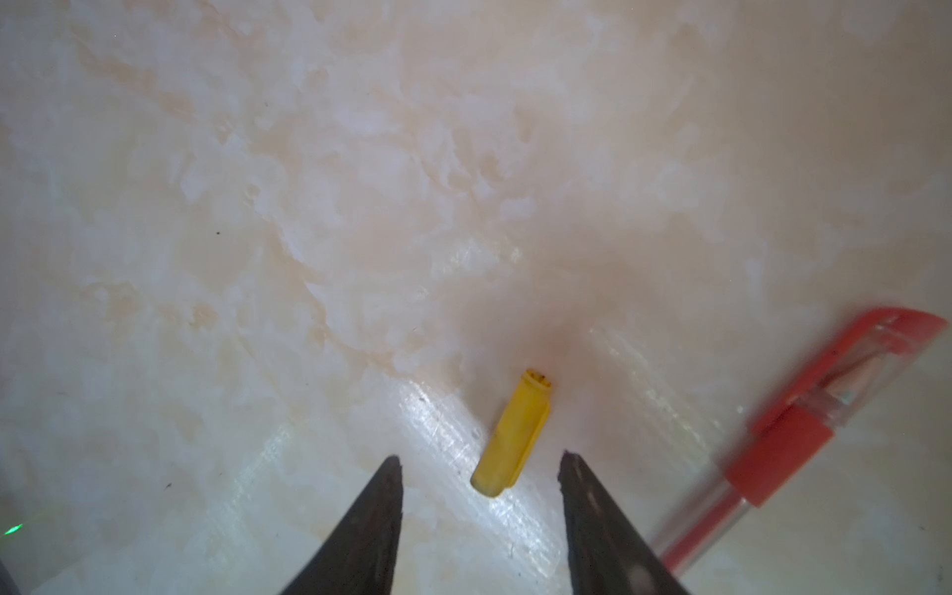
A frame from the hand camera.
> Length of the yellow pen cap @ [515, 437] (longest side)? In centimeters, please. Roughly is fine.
4
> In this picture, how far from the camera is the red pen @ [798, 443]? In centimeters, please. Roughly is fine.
10
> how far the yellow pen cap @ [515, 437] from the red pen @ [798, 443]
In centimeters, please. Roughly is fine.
8
